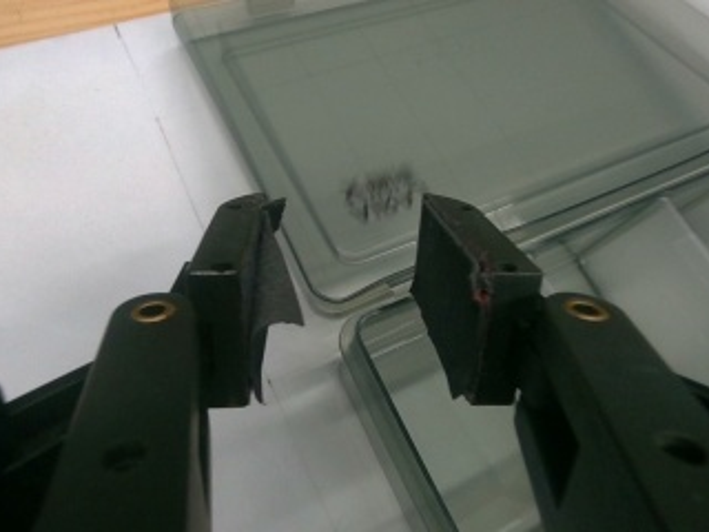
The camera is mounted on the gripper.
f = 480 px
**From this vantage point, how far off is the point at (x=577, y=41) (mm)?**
Around 230mm

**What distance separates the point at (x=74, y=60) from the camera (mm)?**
Around 173mm

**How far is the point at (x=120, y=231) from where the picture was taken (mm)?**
Around 150mm

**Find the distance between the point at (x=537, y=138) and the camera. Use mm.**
Around 199mm

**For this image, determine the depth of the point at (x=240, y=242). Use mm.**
Around 88mm

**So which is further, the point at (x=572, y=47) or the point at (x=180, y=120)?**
The point at (x=572, y=47)

